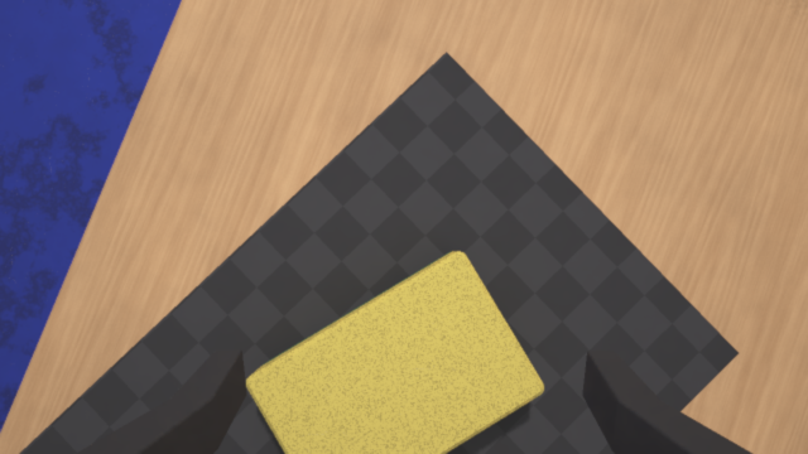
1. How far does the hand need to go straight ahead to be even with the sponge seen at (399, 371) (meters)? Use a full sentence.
In the pointing direction, the distance still to close between the jaws and the sponge seen at (399, 371) is 0.099 m.
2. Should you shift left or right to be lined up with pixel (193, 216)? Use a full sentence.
The side of the gripper that pixel (193, 216) is on is the left.
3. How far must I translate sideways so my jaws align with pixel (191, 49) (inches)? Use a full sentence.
With respect to the gripper tips, the lateral displacement of pixel (191, 49) is 4.5 in to the left.
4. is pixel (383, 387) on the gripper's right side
nope
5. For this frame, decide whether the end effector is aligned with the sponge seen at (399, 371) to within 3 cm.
nope
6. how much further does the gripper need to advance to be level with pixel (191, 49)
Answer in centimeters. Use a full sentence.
The forward offset of pixel (191, 49) from the gripper's fingertips along the tool axis is 17.4 cm.
